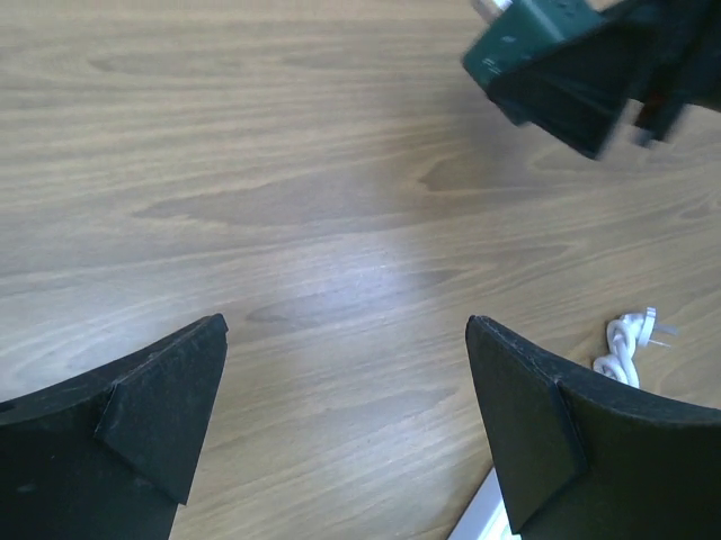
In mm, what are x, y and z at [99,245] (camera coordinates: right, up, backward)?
(-148, 17, -244)

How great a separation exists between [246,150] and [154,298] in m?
0.107

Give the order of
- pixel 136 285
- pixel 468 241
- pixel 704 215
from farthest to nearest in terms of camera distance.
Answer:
pixel 704 215 > pixel 468 241 > pixel 136 285

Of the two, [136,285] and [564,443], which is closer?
[564,443]

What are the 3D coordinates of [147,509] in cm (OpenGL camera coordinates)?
(-4.8, -5.2, -9.6)

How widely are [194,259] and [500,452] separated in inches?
8.14

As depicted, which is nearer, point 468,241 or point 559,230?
point 468,241

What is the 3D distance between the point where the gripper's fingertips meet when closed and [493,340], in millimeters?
50

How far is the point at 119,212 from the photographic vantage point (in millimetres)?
250

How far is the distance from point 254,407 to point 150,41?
232 millimetres

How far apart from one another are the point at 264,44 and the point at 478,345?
25.6 centimetres

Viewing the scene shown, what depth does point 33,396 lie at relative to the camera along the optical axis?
0.083 m

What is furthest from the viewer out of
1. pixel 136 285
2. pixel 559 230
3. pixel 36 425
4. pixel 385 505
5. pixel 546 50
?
pixel 559 230

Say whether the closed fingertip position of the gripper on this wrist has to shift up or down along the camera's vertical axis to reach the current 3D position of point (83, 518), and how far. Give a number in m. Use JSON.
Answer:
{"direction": "down", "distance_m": 0.026}

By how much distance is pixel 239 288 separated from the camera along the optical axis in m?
0.267

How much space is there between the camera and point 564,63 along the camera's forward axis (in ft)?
0.720

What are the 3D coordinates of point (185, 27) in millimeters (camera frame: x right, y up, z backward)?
(-113, 158, -276)

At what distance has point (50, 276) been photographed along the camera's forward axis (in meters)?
0.234

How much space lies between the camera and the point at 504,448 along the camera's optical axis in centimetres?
11.5

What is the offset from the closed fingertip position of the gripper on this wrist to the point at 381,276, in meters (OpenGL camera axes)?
(0.018, 0.016, -0.151)

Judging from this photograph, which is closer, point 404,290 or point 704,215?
point 404,290

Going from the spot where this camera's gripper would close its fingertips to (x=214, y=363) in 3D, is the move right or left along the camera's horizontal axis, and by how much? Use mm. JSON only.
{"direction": "left", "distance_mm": 41}

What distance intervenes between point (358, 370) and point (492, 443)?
16.7 cm

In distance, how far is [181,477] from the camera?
0.377 feet

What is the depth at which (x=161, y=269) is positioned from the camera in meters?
0.254

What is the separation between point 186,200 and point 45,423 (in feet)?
0.708

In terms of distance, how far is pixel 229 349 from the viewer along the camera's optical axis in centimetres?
26.1
